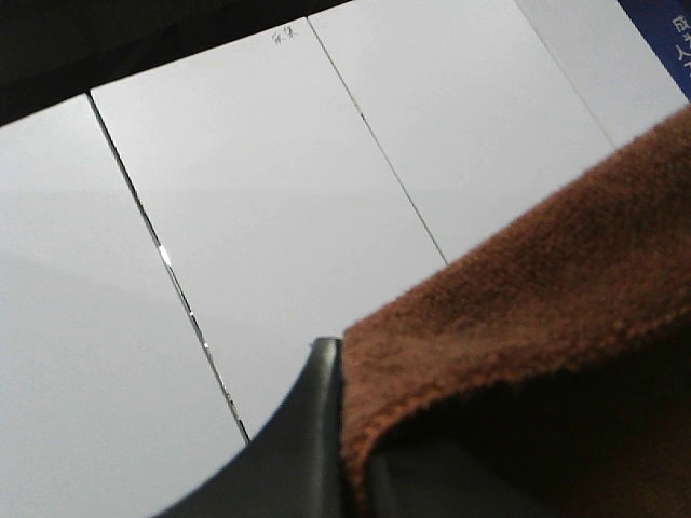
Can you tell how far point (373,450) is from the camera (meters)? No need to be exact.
0.07
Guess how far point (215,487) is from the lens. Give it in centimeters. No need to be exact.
6
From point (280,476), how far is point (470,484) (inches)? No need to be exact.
1
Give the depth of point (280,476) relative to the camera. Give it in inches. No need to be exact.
3
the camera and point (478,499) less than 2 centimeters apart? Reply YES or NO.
NO
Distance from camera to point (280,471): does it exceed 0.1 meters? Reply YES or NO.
NO
